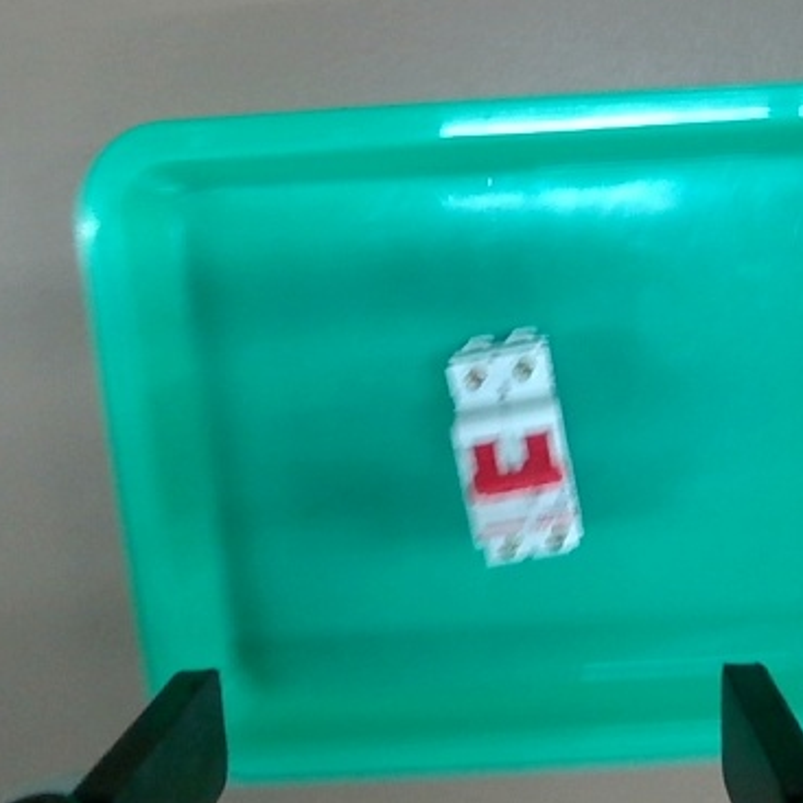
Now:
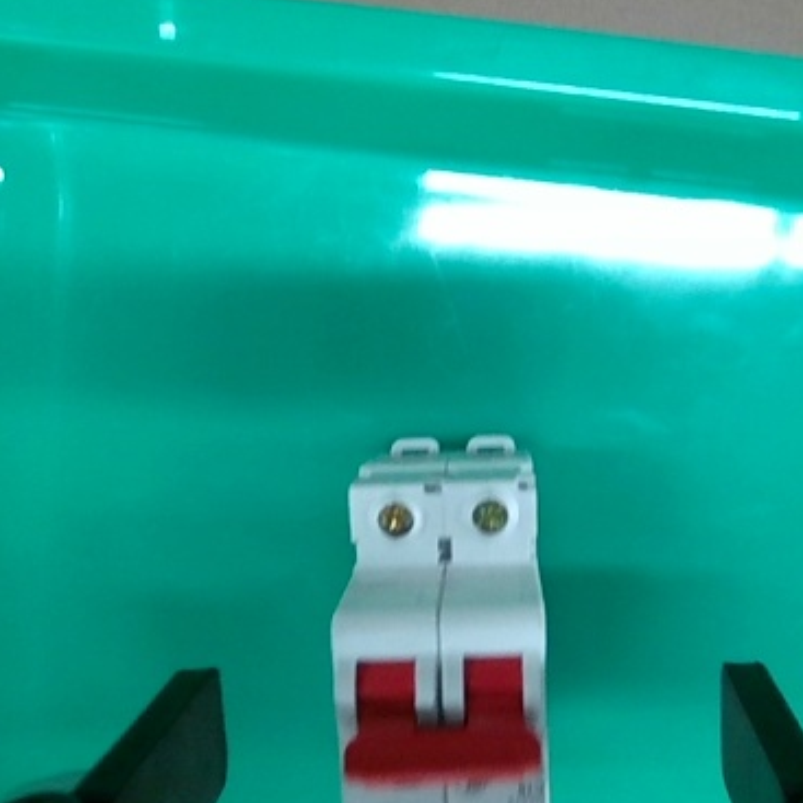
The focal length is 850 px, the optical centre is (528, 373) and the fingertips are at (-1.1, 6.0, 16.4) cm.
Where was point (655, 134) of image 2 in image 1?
[587, 144]
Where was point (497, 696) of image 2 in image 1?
[540, 452]
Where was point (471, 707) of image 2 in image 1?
[527, 459]
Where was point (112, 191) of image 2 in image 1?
[282, 222]
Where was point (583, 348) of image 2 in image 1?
[568, 269]
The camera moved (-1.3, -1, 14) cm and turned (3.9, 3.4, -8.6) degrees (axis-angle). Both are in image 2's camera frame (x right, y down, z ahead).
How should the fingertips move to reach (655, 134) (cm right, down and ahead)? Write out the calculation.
In image 1: (587, 144)
Lens distortion: small
Without the rotation = (587, 144) rotated by (-3.9, -3.4, 8.6) degrees = (565, 213)
Shift in x = 565 - 655 = -90 px
Pixels from centre = 565 - 528 = 37 px
Depth = (focal length × move right - pixels from centre × move ahead) / shift = (850 × (-1.3) - 37 × 14) / (-90) = (-1105 - 518) / (-90) = -1623 / (-90) = 18.0 cm
Right of the camera = (x - centre x) × depth / focal length = (655 - 528) × 18.0 / 850 = 2.7 cm
Down from the camera = (y - centre y) × depth / focal length = (134 - 373) × 18.0 / 850 = -5.1 cm
From the fingertips = (right, down, depth) - fingertips = (2.7, -5.1, 18.0) - (-1.1, 6.0, 16.4) = (3.8, -11.1, 1.6) cm
Between the fingers? no
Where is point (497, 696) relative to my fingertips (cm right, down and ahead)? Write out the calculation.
In image 1: (540, 452)
Lens distortion: small
Without the rotation = (540, 452) rotated by (-3.9, -3.4, 8.6) degrees = (473, 508)
Shift in y = 508 - 696 = -188 px
Pixels from centre = 508 - 373 = 135 px
Depth = (focal length × move down - pixels from centre × move ahead) / shift = (850 × (-1) - 135 × 14) / (-188) = (-850 - 1890) / (-188) = -2740 / (-188) = 14.6 cm
Right of the camera = (x - centre x) × depth / focal length = (497 - 528) × 14.6 / 850 = -0.5 cm
Down from the camera = (y - centre y) × depth / focal length = (696 - 373) × 14.6 / 850 = 5.5 cm
From the fingertips = (right, down, depth) - fingertips = (-0.5, 5.5, 14.6) - (-1.1, 6.0, 16.4) = (0.6, -0.5, -1.8) cm
Between the fingers? yes
